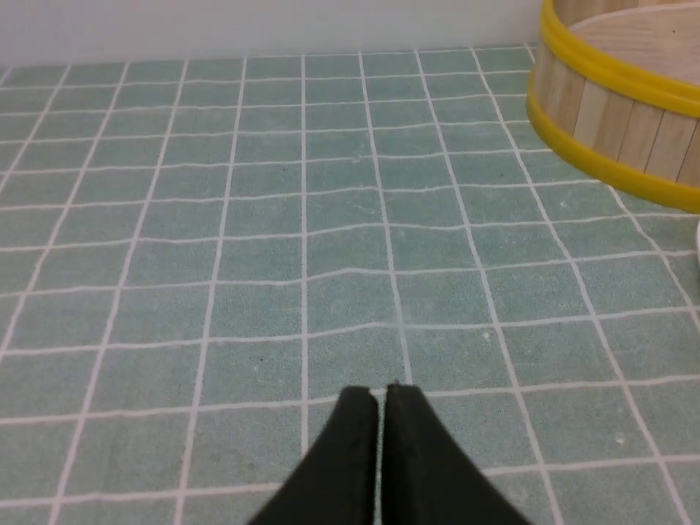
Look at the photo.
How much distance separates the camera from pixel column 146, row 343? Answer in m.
0.311 m

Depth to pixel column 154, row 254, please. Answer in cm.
36.1 cm

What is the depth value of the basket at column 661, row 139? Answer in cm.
36.9 cm

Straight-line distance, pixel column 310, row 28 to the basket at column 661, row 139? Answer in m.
0.297 m

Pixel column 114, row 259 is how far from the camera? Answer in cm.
35.9 cm

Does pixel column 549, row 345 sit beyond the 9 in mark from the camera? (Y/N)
Y

